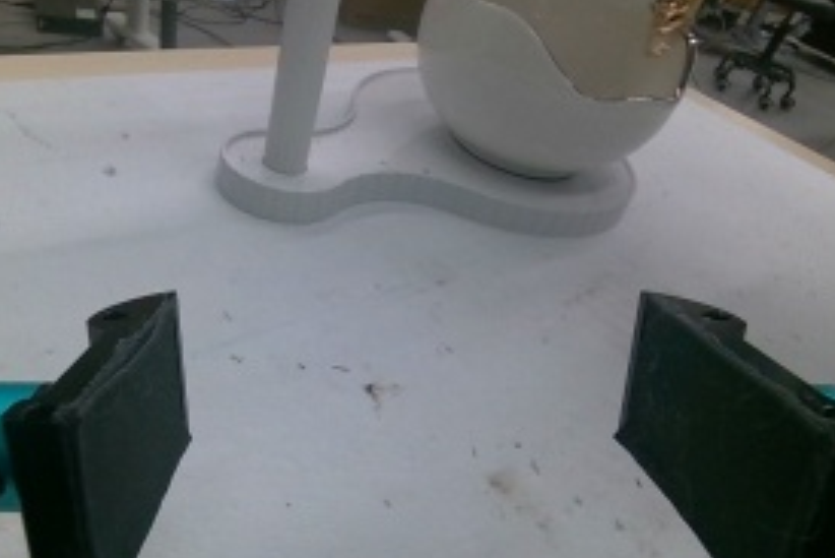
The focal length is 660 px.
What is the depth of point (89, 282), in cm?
23.3
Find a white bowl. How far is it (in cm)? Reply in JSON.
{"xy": [550, 86], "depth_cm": 28.7}
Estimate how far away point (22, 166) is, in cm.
27.6
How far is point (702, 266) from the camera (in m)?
0.350
